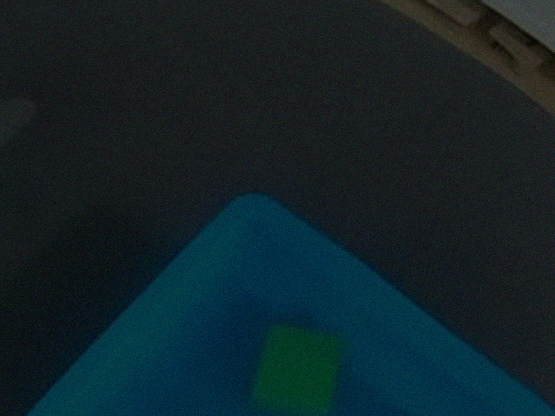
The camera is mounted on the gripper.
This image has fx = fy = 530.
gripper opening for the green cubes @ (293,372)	1.2 inches
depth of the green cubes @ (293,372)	7.7 inches
